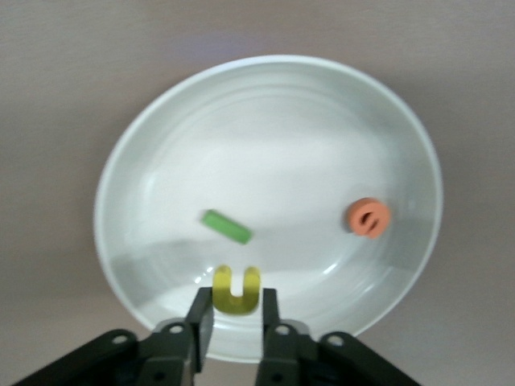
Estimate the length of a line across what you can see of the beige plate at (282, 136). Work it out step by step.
Real size ≈ 19.0 cm
Edge pixels: (99, 184), (442, 205)
Size in pixels = √((442 - 99)² + (205 - 184)²) = 344 px
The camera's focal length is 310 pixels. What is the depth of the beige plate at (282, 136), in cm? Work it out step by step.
Distance = focal length × real size / size in pixels = 310 × 19.0 / 344 = 17.1 cm
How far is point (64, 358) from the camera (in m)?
0.102
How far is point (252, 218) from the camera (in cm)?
19.8
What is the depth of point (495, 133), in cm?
19.6
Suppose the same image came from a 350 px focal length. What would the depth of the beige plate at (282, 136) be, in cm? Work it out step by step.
Distance = focal length × real size / size in pixels = 350 × 19.0 / 344 = 19.3 cm
